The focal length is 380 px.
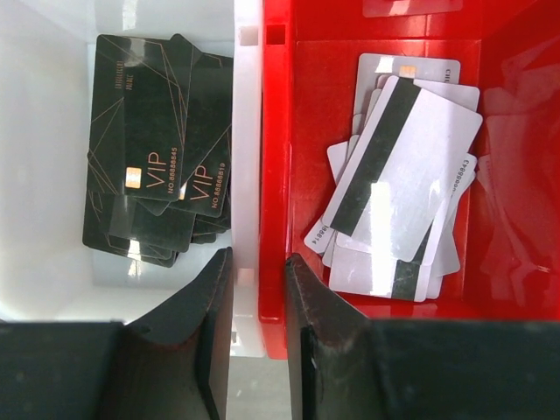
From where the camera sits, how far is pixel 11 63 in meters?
0.155

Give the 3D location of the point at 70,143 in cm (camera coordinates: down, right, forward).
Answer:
(-3.4, -10.9, 19.1)

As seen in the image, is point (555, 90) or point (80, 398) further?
point (555, 90)

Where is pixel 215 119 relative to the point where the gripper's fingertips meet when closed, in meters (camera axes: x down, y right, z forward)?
(-0.067, -0.025, 0.048)

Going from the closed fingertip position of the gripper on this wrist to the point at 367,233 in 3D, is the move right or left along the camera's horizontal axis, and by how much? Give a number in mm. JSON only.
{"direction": "right", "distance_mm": 54}

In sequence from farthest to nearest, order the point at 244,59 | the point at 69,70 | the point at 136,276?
1. the point at 136,276
2. the point at 69,70
3. the point at 244,59

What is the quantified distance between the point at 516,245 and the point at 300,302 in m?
0.121

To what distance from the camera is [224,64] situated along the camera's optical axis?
198 mm

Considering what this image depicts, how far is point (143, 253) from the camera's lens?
0.676 ft

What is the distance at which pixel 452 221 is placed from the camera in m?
0.202

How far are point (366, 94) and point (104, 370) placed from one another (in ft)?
0.637

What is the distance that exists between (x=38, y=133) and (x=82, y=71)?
0.153ft

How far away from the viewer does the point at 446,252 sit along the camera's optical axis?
7.94 inches

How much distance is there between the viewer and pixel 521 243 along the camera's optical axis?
163 millimetres

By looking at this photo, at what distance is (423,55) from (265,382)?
0.205 m

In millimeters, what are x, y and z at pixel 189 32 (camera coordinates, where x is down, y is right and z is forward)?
(-96, -49, 203)

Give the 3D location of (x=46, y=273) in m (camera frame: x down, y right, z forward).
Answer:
(0.031, -0.114, 0.179)

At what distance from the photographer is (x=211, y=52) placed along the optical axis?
0.210 metres

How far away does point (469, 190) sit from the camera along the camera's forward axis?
0.666 ft

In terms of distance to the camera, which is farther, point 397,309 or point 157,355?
point 397,309

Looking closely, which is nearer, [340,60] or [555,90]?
[555,90]

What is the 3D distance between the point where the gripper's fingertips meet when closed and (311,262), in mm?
61

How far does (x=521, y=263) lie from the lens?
0.533ft

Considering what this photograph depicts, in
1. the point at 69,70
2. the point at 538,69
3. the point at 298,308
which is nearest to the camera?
the point at 298,308

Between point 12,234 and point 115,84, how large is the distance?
0.091 m

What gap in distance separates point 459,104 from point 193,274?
17.0 centimetres

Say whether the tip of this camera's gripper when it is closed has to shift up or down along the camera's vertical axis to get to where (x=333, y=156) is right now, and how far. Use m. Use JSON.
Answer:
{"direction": "up", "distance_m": 0.048}
